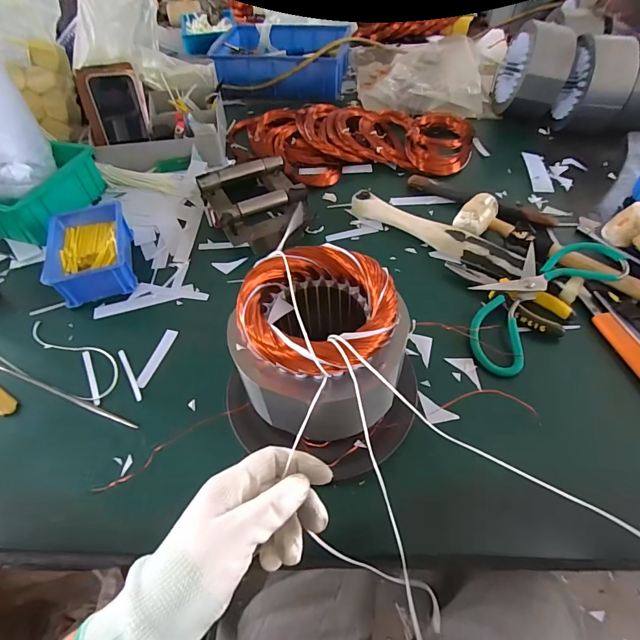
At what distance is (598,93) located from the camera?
68.7 cm

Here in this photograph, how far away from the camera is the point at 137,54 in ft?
2.275

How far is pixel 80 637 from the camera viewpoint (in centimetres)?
22.1

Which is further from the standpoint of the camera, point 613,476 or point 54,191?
point 54,191

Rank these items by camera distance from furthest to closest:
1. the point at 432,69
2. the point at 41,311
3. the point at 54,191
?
the point at 432,69, the point at 54,191, the point at 41,311

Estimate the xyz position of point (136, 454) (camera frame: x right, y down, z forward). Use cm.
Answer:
(-18.8, 13.7, 40.2)

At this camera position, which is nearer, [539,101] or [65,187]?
[65,187]

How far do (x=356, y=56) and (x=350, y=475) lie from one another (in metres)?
1.041

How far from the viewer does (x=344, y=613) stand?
487 millimetres

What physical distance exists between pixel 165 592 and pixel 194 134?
0.679m

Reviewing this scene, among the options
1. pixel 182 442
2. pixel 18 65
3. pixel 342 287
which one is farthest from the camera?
pixel 18 65

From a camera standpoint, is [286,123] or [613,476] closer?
[613,476]

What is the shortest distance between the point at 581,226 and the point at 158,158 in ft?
2.300

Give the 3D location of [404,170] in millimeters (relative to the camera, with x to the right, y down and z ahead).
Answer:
(151, -266, 698)

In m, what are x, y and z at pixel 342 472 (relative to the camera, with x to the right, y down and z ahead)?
(0.021, 0.143, 0.367)

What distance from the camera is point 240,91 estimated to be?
888 millimetres

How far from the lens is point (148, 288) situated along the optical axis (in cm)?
54.5

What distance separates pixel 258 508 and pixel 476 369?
28.6 centimetres

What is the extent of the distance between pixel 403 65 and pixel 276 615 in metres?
1.063

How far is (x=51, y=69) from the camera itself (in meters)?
0.696

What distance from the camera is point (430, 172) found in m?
0.693

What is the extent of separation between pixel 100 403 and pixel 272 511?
284mm

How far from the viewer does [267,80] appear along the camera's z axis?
84.2 centimetres
